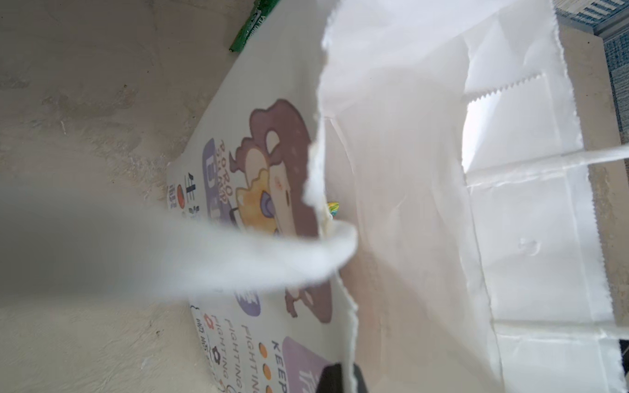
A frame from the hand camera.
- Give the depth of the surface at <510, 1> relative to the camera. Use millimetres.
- 119 millimetres.
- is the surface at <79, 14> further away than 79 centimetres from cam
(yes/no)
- No.
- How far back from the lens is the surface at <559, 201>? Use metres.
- 0.139 metres.
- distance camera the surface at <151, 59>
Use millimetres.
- 342 millimetres.
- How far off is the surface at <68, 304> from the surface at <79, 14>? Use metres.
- 0.259 metres.
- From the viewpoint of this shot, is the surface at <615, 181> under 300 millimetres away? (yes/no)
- No.
